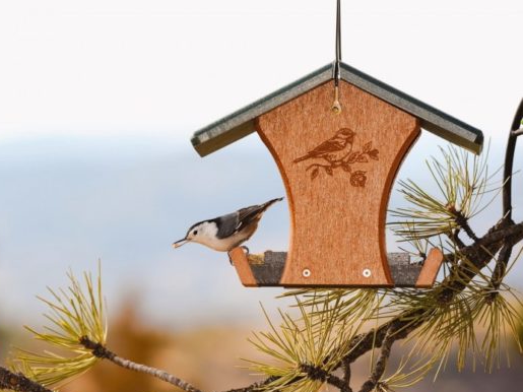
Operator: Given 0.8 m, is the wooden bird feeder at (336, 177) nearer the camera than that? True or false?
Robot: false
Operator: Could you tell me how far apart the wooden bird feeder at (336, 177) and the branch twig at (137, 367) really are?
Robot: 0.33 m
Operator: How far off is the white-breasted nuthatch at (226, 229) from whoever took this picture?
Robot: 1.38 m
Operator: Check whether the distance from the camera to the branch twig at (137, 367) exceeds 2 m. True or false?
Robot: false
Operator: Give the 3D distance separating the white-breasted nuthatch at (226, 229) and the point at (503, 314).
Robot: 0.38 m
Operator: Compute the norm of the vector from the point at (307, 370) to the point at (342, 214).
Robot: 0.18 m
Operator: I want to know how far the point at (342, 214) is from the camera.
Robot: 1.35 m
